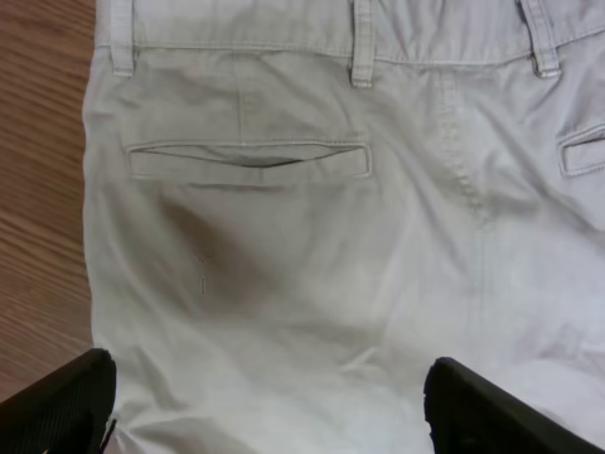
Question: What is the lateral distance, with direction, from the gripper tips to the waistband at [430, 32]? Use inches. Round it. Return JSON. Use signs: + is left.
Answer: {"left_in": -4}

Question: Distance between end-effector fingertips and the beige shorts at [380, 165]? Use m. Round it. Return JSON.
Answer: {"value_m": 0.19}

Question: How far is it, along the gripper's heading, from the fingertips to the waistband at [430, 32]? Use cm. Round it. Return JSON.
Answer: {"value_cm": 20}

